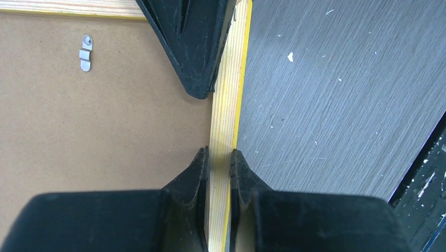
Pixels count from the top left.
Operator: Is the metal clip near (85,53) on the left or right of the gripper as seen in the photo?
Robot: left
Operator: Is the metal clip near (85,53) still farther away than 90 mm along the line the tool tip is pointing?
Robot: no
